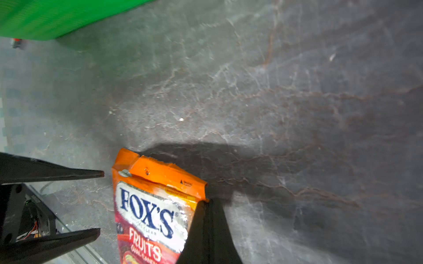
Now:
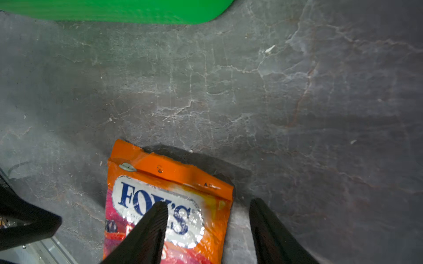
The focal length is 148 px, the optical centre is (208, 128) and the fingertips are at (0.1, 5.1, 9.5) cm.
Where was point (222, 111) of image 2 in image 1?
[202, 70]
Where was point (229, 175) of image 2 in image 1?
[219, 131]
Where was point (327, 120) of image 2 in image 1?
[301, 44]
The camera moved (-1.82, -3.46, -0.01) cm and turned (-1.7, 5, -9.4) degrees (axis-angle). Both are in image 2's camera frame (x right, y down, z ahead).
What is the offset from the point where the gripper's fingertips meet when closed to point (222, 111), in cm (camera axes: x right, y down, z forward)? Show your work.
Match in image 1: (202, 70)
Lens distortion: small
With the camera's turn undone = (202, 70) rotated by (1.7, -5, 9.4) degrees = (199, 63)
Disparity in y = 63 - 111 = -48 px
Pixels from centre = 63 - 128 = -65 px
Depth = (focal length * move down - pixels from centre * move ahead) / disparity = (148 * (-3.46) - (-65) * (-0.01)) / (-48) = (-512.08 - 0.65) / (-48) = -512.73 / (-48) = 10.7 cm
Right of the camera = (x - centre x) * depth / focal length = (222 - 208) * 10.7 / 148 = 1.0 cm
Down from the camera = (y - centre y) * depth / focal length = (111 - 128) * 10.7 / 148 = -1.2 cm
Offset = (right, down, depth) - fingertips = (1.0, -1.2, 10.7) - (0.1, 5.1, 9.5) = (0.9, -6.3, 1.2) cm
Would closing now pinch that exact spot? no
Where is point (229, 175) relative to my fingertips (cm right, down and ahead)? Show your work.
Match in image 1: (219, 131)
Lens distortion: small
With the camera's turn undone = (219, 131) rotated by (1.7, -5, 9.4) degrees = (206, 127)
Disparity in y = 127 - 175 = -48 px
Pixels from centre = 127 - 128 = -1 px
Depth = (focal length * move down - pixels from centre * move ahead) / disparity = (148 * (-3.46) - (-1) * (-0.01)) / (-48) = (-512.08 - 0.01) / (-48) = -512.09 / (-48) = 10.7 cm
Right of the camera: about 1.5 cm
Down from the camera: about 3.2 cm
Offset = (right, down, depth) - fingertips = (1.5, 3.2, 10.7) - (0.1, 5.1, 9.5) = (1.4, -1.9, 1.2) cm
Would closing now pinch that exact spot? no
